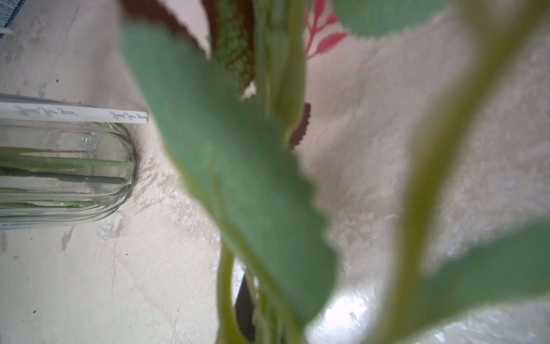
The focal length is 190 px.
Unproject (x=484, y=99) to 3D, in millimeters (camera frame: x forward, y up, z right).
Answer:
(103, 35, 113)

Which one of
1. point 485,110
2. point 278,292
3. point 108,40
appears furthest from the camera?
point 108,40

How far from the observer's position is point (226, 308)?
7.5cm

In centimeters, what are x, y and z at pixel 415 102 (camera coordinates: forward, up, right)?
(11.3, 3.7, 8.4)

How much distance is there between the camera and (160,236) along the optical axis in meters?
0.181

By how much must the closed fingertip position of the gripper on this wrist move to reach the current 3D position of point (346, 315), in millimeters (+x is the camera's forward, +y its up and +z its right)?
(29, -36, 47)

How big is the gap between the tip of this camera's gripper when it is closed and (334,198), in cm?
6.2

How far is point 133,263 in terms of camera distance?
0.634 feet

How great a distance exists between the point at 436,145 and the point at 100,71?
12.58 inches

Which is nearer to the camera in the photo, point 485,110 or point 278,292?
point 278,292

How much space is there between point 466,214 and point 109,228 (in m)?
0.300

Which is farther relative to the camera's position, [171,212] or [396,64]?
[171,212]

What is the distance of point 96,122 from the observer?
0.525 feet

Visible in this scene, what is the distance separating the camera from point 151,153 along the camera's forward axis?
0.611 feet

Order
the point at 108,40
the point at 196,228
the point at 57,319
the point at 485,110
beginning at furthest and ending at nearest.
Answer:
the point at 57,319 → the point at 108,40 → the point at 196,228 → the point at 485,110

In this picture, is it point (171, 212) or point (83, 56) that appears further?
point (83, 56)

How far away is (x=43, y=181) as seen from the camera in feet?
0.452

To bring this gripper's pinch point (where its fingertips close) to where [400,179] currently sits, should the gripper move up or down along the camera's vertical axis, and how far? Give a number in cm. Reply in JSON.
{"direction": "up", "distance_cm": 4.5}

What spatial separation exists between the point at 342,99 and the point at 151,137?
174 millimetres

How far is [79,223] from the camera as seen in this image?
0.227 metres

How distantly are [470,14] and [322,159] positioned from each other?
10.7 cm

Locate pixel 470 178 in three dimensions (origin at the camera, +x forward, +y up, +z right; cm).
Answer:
(10.4, -0.4, 10.7)

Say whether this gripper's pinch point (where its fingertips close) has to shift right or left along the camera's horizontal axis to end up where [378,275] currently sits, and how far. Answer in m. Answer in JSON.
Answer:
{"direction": "right", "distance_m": 0.065}

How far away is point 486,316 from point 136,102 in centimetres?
29.7

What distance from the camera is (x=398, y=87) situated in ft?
0.382

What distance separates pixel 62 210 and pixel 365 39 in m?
0.252

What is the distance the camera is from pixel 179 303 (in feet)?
0.566
